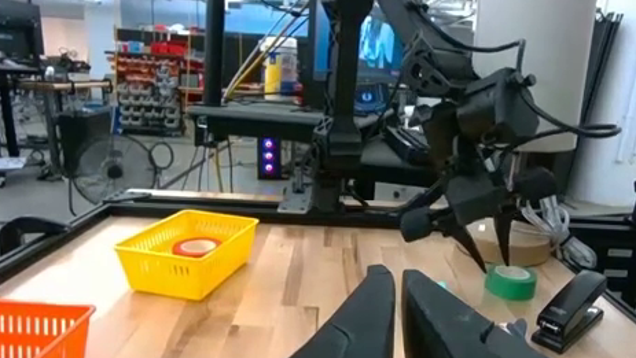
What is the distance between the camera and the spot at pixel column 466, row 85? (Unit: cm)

46.0 cm

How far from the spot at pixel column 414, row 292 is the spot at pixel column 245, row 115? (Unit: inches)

37.6 in

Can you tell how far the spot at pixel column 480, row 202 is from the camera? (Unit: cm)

46.4 cm

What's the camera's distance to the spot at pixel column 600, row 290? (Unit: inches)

17.2 in

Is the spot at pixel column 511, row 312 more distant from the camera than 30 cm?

yes

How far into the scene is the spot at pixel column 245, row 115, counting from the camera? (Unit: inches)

39.9 in

